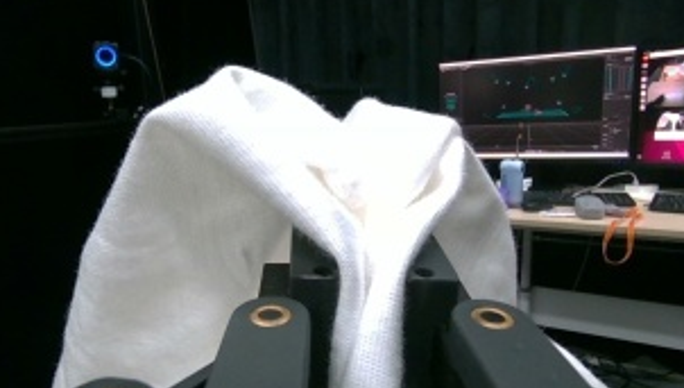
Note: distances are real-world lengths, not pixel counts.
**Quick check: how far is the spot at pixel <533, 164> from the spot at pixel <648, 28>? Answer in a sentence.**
The distance separating the spot at pixel <533, 164> and the spot at pixel <648, 28> is roughly 0.61 m.

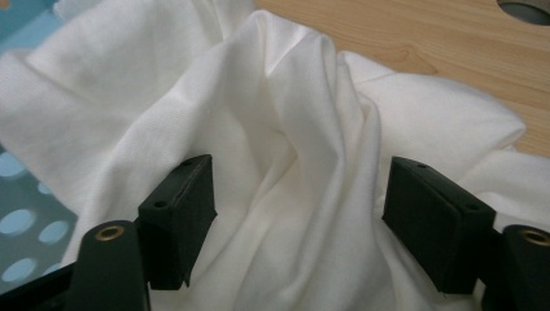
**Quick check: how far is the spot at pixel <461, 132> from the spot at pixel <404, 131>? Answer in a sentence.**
The distance separating the spot at pixel <461, 132> and the spot at pixel <404, 131> is roughly 0.02 m.

